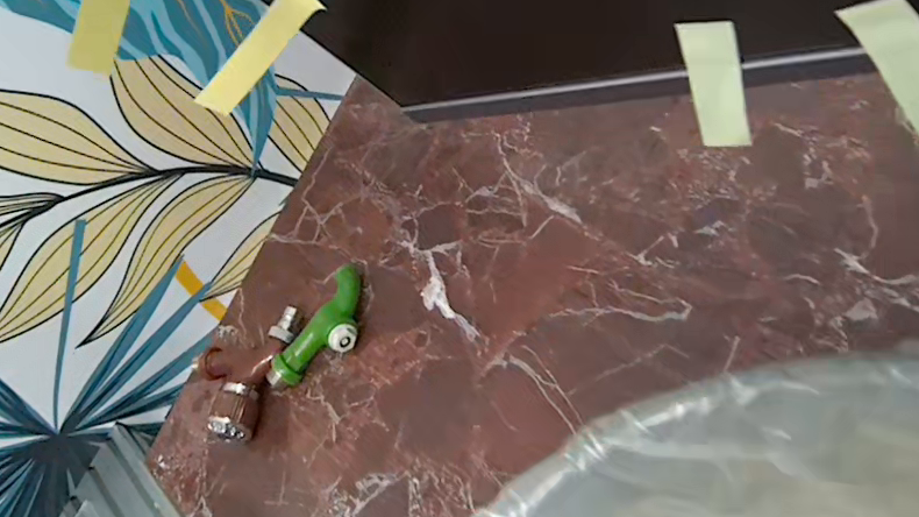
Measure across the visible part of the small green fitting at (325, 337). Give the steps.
Real span ≈ 9.6 cm
Edges: (290, 386), (362, 286)
Span in pixels = sqrt((362 - 290)^2 + (386 - 286)^2) = 123 px
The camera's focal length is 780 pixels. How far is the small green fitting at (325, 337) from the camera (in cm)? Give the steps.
Depth = focal length * real span / span in pixels = 780 * 9.6 / 123 = 60.9 cm
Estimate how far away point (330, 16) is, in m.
0.347
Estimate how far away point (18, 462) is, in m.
0.722
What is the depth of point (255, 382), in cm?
65.1
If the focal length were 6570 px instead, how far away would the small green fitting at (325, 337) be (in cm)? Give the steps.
Depth = focal length * real span / span in pixels = 6570 * 9.6 / 123 = 512.8 cm
